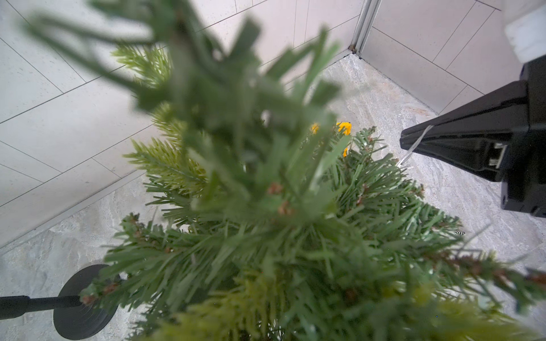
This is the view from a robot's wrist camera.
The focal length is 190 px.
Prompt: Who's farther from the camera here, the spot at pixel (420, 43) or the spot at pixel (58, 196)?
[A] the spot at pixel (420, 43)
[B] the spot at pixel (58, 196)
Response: A

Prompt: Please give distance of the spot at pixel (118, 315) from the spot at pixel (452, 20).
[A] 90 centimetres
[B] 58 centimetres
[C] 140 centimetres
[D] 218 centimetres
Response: A

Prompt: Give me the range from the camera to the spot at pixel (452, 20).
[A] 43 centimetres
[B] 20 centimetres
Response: A

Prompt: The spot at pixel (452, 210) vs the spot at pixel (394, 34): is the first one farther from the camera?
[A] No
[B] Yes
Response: A

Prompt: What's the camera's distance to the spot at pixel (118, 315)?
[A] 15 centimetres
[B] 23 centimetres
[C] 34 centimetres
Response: C

